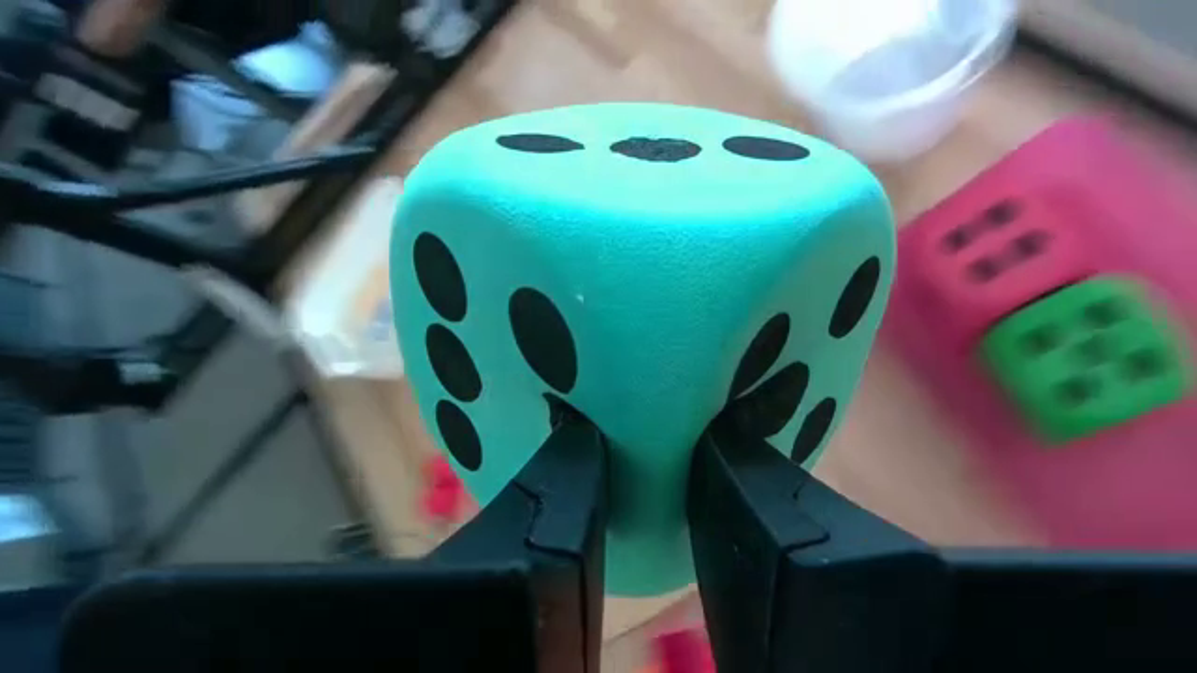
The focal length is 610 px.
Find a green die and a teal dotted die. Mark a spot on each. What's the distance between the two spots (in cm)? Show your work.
Green die: pixel (1081, 354), depth ≈ 34.3 cm
Teal dotted die: pixel (642, 245), depth ≈ 8.6 cm
Difference across the image ≈ 27.0 cm
Depth difference = 34.3 - 8.6 = 25.7 cm
Straight-line distance = √(difference across the image² + depth difference²) = √(27.0² + 25.7²) = 37.3 cm
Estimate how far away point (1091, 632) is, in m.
0.037
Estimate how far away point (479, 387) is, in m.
0.117
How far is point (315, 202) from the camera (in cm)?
81.5
